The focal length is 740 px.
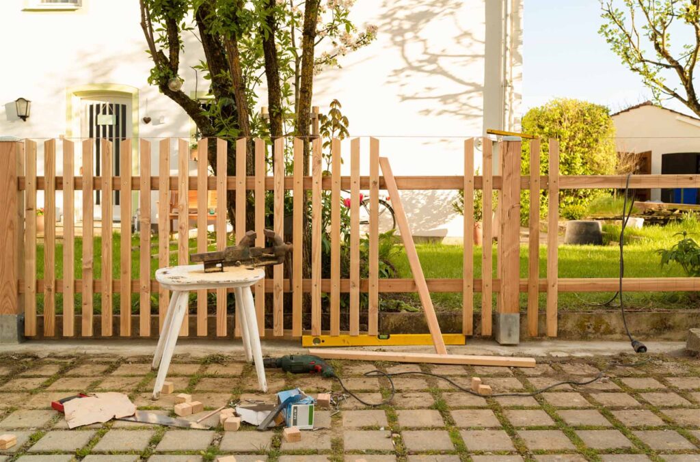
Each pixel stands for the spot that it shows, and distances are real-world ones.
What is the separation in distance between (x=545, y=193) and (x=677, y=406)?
32.4 ft

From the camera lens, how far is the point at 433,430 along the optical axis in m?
3.52

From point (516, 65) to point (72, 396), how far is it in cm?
948

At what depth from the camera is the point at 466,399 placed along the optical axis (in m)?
4.02

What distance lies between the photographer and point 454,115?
38.8 feet

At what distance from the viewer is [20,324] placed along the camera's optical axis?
5.17 metres

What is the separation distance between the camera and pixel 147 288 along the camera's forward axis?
5094 mm

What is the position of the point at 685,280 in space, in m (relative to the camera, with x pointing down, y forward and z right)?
(0.36, 5.43, 2.47)

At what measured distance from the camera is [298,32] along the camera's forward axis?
11336 millimetres

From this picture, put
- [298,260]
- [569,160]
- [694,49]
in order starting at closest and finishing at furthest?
[298,260] → [694,49] → [569,160]

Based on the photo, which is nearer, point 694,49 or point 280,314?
point 280,314

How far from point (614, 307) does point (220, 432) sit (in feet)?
11.5

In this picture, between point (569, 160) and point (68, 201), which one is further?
point (569, 160)

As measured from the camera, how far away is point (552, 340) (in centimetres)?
534

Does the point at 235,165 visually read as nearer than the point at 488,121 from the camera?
Yes

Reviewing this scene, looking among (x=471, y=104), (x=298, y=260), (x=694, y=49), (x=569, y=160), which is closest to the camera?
(x=298, y=260)

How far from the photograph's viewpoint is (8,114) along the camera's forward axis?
12.2 metres

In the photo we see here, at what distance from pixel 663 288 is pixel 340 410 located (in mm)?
2895

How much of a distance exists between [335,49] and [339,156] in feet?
22.3

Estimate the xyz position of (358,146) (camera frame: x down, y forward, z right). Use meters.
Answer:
(-0.58, 5.04, 0.06)

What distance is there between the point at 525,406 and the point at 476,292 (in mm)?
1436

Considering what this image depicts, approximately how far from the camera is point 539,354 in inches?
197

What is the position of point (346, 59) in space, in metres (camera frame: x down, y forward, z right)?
(-2.73, 11.78, -0.06)
